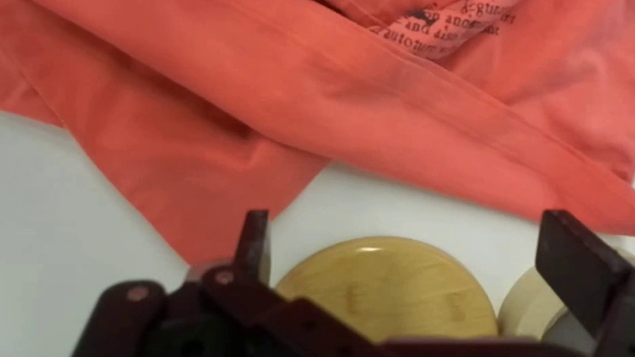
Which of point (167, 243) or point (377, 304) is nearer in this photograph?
point (167, 243)

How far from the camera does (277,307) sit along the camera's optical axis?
9.8cm

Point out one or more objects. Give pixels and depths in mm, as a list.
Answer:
- shirt (222,59): 245 mm

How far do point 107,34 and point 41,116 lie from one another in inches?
2.22

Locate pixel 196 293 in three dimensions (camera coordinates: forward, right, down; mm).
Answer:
(114, -28, 26)

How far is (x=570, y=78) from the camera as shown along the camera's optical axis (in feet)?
0.95

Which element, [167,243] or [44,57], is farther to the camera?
[167,243]

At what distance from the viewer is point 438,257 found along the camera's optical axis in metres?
0.32

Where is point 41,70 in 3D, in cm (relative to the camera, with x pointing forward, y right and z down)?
(25.6, -14.5, -5.6)

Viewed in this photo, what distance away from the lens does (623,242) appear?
337mm

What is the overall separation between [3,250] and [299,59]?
8.58 inches

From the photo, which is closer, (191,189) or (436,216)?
(191,189)

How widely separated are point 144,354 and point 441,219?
9.95 inches

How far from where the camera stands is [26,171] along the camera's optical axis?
0.29 meters

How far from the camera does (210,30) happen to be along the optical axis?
24.5 cm

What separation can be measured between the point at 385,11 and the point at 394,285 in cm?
16.8

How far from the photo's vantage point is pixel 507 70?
11.20 inches

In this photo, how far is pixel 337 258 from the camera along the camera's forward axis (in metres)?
0.31
